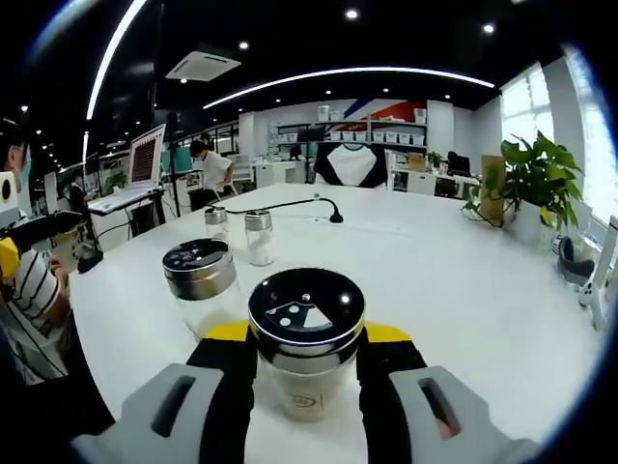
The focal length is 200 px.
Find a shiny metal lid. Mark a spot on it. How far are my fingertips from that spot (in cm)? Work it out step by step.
Where the fingertips would meet: at (324, 314), depth ≈ 12.8 cm
Shiny metal lid: at (258, 219), depth ≈ 31.4 cm
Ahead = object depth - fingertip depth = 31.4 - 12.8 = 18.6 cm
Right of the fingertips ≈ -8.8 cm
Down from the fingertips ≈ -7.3 cm
Distance = sqrt(ahead^2 + right^2 + down^2) = sqrt(18.6^2 + (-8.8)^2 + (-7.3)^2) = 21.8 cm
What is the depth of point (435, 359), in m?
0.149
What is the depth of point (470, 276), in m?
0.268
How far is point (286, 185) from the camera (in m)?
1.177
